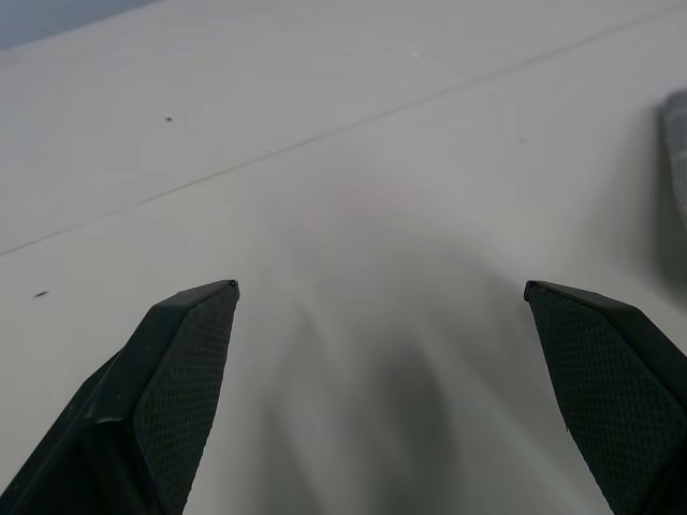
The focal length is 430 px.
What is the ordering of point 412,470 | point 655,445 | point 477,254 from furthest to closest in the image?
point 477,254
point 412,470
point 655,445

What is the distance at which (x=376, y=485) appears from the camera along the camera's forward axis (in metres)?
0.110

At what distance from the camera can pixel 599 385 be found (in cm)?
7.2

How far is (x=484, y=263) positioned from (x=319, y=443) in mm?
76

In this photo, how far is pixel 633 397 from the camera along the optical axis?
2.50 inches

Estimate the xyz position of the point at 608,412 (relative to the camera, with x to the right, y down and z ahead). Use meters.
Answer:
(0.043, 0.025, 0.069)

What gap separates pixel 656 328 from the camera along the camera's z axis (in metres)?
0.071

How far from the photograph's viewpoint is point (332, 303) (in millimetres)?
146

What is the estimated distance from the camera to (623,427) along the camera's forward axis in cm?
6.6

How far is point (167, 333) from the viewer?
2.62 inches

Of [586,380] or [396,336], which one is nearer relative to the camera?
[586,380]

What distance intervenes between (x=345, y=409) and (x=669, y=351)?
0.082 m

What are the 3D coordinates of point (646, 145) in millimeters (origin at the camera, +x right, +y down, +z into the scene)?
(120, -46, 167)

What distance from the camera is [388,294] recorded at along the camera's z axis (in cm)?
14.4

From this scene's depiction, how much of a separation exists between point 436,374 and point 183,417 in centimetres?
7.7

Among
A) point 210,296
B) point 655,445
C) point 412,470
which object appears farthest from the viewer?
point 412,470

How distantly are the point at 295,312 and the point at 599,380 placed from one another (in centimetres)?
9.5

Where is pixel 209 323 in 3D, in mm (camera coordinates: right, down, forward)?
(-26, 12, 83)

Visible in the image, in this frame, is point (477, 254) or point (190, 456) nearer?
point (190, 456)

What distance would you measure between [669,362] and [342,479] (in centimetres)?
8.1

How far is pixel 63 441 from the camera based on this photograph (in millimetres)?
54

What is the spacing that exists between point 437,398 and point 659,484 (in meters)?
0.062

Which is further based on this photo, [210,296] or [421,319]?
[421,319]
